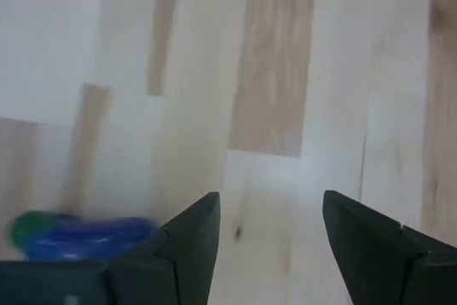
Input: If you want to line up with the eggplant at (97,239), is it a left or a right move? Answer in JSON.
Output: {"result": "left"}
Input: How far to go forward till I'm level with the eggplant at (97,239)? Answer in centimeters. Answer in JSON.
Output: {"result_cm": 0.5}
